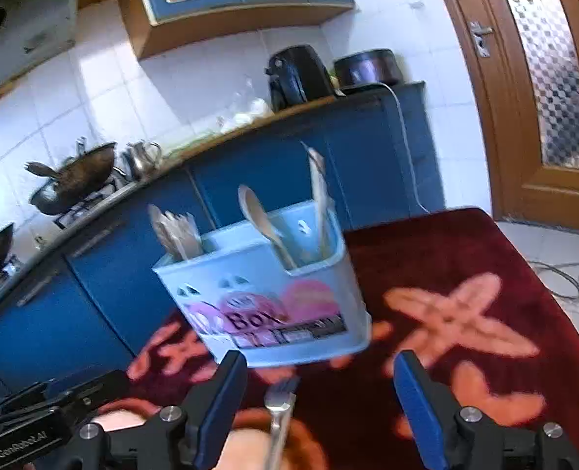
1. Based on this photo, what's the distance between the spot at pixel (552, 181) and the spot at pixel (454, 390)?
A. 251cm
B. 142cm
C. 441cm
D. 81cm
B
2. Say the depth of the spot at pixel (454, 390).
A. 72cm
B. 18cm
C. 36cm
B
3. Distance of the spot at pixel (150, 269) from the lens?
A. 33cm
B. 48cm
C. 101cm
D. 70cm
D
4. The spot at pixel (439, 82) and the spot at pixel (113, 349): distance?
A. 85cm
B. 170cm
B
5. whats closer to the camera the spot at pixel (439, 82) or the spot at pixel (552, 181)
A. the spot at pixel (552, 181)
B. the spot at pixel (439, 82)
A
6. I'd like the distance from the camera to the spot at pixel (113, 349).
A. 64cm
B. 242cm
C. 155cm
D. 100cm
A
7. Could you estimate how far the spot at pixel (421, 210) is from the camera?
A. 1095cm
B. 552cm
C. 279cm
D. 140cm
D
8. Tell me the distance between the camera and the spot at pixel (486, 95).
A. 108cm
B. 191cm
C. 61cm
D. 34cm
A
